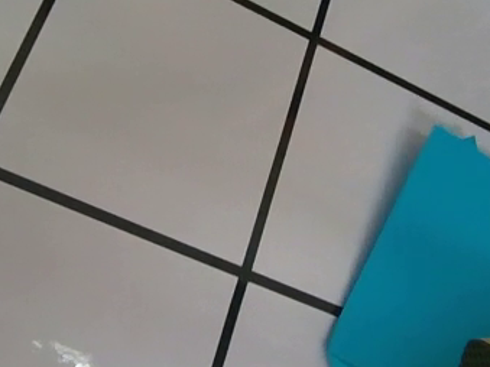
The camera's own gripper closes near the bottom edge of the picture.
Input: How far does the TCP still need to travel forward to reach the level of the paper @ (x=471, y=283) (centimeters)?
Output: ~11.2 cm
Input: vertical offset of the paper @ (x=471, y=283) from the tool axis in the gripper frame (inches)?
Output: Down: 2.9 in
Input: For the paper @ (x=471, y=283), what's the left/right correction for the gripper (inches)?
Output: Right: 4.6 in
